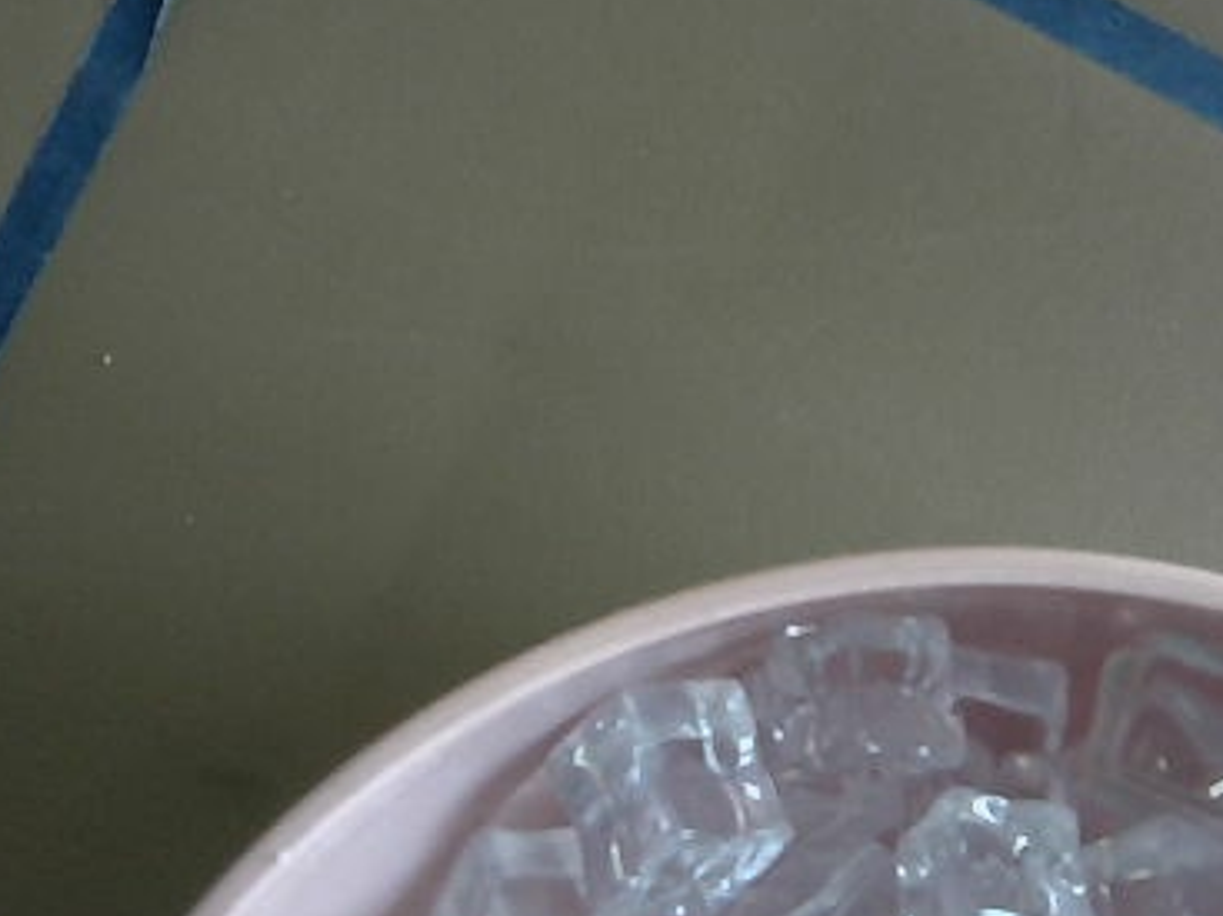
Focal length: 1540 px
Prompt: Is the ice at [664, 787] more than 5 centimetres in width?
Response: no

